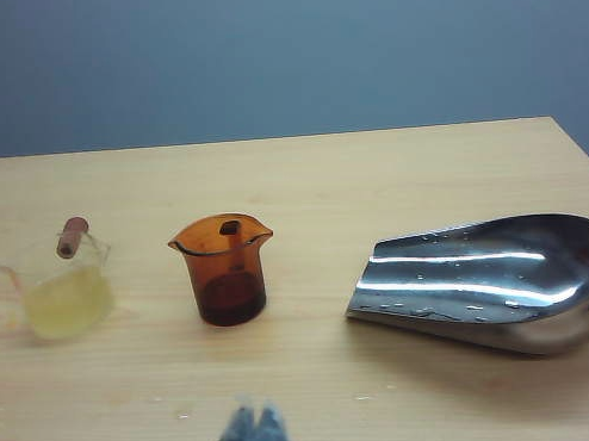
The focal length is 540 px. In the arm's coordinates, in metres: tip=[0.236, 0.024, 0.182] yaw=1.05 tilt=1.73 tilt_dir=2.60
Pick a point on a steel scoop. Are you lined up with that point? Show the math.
Steel scoop: at (493, 279)
Spot straight below the gripper: below the picture
Error right in the picture ~ 0.114 m
Error up in the picture ~ 0.242 m
Picture right, in the arm's axes = (cos(yaw), sin(yaw)) = (cos(1.05), sin(1.05)) = (0.498, 0.867)
Picture up, in the arm's axes = (-sin(yaw), cos(yaw)) = (-0.867, 0.498)
Move = error right * picture right + error up * picture up = 0.114 * (0.498, 0.867) + 0.242 * (-0.867, 0.498) = (-0.153, 0.219) m
New position = tip + move = (0.236, 0.024) + (-0.153, 0.219) = (0.083, 0.243) m
Distance to move = sqrt((-0.153)**2 + 0.219**2) = 0.267 m
Lined up (within 0.02 m)? 0.267 >= 0.02, so no
